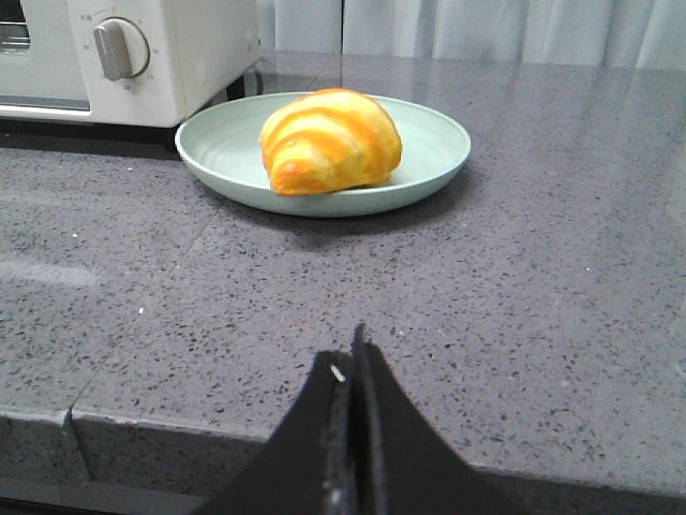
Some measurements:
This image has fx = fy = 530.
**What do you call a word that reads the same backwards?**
A palindrome

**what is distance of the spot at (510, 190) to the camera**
Approximately 13.8 inches.

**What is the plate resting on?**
A speckled grey countertop

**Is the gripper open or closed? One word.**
Closed

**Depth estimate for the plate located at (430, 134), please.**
I'd say 15.7 inches.

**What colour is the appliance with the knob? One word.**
White

